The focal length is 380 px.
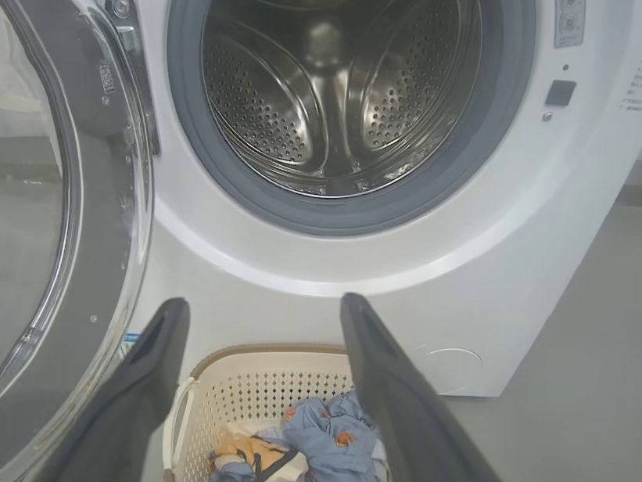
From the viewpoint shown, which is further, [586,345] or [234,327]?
[586,345]

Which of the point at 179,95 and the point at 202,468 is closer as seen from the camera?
the point at 179,95

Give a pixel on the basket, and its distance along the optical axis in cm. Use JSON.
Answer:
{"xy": [252, 388], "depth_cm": 53.3}

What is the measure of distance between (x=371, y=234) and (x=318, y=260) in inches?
2.73

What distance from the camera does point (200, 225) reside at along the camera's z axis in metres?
0.422

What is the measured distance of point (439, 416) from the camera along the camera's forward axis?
7.6 centimetres

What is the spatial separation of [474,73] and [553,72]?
64mm

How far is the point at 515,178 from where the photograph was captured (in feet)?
1.367

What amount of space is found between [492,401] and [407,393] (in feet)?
2.079

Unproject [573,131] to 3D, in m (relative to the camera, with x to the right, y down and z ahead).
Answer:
(0.235, -0.103, 0.388)

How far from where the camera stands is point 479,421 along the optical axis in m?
0.598

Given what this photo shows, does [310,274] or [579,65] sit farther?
[310,274]

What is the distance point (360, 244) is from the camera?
1.512ft

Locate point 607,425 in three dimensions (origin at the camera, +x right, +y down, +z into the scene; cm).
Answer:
(41.8, 27.0, 61.0)

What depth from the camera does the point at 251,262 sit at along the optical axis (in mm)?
460

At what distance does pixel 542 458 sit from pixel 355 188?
45.3 centimetres

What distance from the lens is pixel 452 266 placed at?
0.464m

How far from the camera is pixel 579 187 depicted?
0.409 meters

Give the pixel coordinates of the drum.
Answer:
[338, 81]
